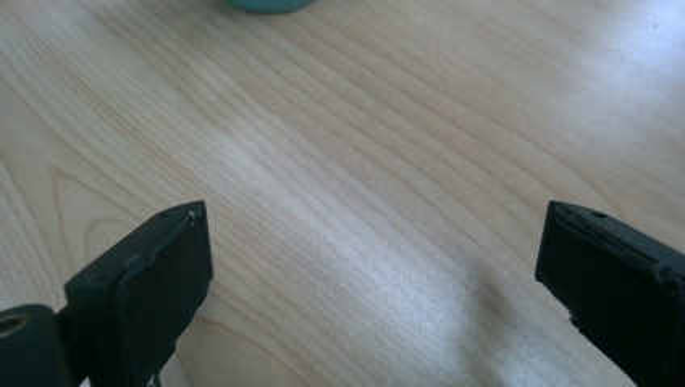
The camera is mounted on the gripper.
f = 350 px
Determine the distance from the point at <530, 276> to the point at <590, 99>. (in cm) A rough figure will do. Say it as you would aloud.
Nine centimetres.
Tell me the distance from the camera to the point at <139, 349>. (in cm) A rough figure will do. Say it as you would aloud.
Six centimetres.
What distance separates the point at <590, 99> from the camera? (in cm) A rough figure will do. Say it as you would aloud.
Fifteen centimetres.
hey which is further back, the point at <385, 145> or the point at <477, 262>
The point at <385, 145>.
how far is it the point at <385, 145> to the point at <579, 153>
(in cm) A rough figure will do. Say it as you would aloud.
Eight centimetres.
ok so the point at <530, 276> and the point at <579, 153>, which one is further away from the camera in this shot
The point at <579, 153>.
